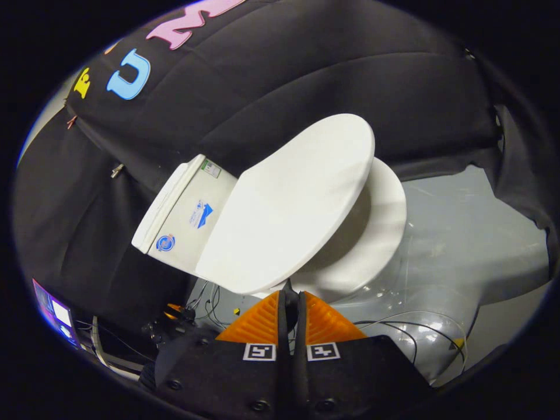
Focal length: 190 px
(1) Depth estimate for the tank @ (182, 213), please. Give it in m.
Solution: 0.479 m
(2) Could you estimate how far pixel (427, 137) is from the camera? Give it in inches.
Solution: 18.1 in
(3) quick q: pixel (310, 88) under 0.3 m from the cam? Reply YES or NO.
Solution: NO
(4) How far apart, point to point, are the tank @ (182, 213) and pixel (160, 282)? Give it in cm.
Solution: 103.7 cm
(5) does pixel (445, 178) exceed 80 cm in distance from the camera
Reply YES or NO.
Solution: NO
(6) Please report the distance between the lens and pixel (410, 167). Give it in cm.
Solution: 59.0 cm
